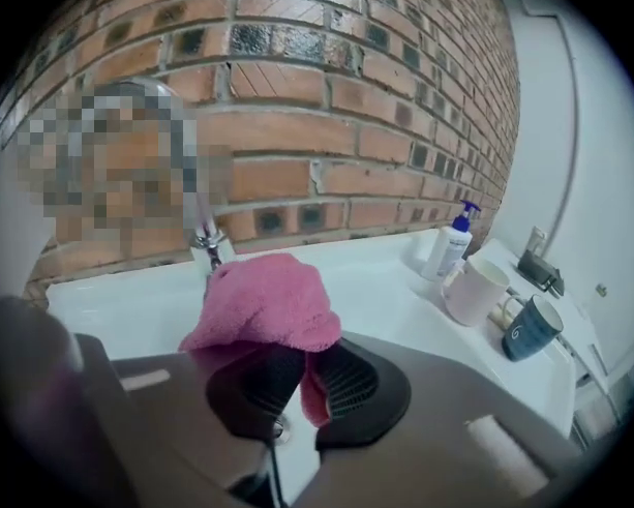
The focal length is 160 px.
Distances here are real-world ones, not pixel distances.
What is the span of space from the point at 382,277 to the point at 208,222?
0.277 meters

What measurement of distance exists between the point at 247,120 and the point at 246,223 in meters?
0.134

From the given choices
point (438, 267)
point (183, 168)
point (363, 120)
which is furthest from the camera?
point (438, 267)

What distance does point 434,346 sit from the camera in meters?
0.180

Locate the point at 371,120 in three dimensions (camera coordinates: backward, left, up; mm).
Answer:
(-181, -81, 196)

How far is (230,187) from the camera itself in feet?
0.576

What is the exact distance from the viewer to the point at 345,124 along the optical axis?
0.176 metres

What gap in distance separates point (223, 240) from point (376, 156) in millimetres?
249

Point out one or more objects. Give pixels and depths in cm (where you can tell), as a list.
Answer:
- pink mug (474,291)
- dark blue mug (527,326)
- soap bottle (448,244): 23.8 cm
- cloth (262,303): 8.3 cm

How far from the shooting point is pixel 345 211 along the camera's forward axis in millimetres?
263

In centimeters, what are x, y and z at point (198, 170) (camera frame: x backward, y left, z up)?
(-10.2, 9.9, 7.1)

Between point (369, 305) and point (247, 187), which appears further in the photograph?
point (369, 305)

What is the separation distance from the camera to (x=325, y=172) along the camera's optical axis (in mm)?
211

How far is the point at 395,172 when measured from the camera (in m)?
0.246

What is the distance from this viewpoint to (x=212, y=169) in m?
0.154

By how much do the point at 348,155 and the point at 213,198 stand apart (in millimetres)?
196

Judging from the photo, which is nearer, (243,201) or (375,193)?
(243,201)

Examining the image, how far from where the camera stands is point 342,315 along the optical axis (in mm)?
218
